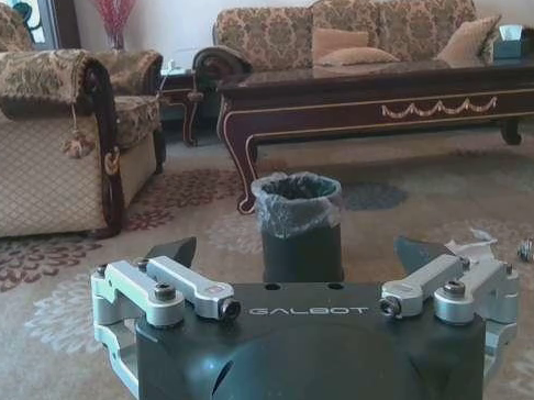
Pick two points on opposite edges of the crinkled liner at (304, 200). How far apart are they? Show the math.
Real size ≈ 22.4 cm
Endpoints: (256, 210), (341, 193)
Size in the image = sqrt((341 - 256)^2 + (210 - 193)^2) = 87 px
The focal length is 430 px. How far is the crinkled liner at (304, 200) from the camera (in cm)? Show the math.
Depth = focal length * real size / size in the image = 430 * 22.4 / 87 = 110.7 cm
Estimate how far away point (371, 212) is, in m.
1.666
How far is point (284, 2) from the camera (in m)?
3.657
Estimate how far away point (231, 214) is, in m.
1.740
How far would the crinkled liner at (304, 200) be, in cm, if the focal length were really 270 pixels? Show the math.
Depth = focal length * real size / size in the image = 270 * 22.4 / 87 = 69.5 cm
